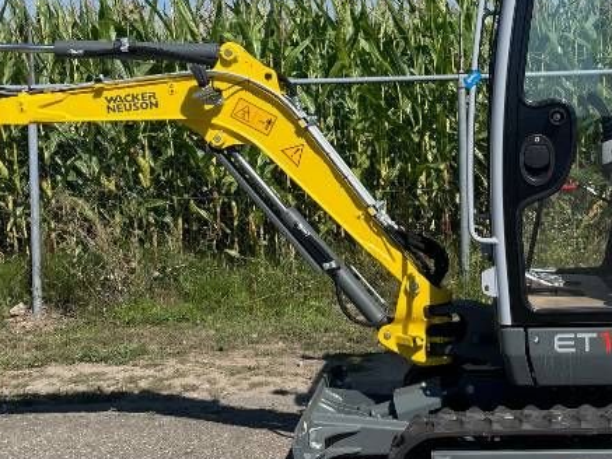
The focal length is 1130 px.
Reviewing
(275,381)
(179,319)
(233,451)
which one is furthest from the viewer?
(179,319)

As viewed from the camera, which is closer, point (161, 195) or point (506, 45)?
point (506, 45)

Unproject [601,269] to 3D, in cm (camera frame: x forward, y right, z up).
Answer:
(473, 126, -17)

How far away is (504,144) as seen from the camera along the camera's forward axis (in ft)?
14.8

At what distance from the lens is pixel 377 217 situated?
5.21m

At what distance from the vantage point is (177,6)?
10.3 meters

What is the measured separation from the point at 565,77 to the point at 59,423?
360cm

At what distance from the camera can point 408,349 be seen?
5287 millimetres

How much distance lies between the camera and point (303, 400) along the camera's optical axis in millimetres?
6857

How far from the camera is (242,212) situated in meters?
10.1

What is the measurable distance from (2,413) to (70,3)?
5.10 m

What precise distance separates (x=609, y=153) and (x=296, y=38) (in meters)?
5.92

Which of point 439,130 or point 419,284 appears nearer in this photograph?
point 419,284

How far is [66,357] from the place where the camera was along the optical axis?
810 centimetres

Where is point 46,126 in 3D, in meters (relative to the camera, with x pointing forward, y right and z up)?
(10.19, -2.26, 0.91)

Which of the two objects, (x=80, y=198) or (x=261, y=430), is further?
(x=80, y=198)

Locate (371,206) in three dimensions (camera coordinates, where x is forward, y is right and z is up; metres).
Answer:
(5.20, 0.30, 0.11)

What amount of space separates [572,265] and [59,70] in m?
6.74

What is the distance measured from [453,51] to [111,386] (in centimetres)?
440

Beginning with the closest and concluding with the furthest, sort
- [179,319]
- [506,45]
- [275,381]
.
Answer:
[506,45] → [275,381] → [179,319]

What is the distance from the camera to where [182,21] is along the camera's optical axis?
10.3m

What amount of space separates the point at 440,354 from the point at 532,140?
1245mm

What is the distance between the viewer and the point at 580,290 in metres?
4.69
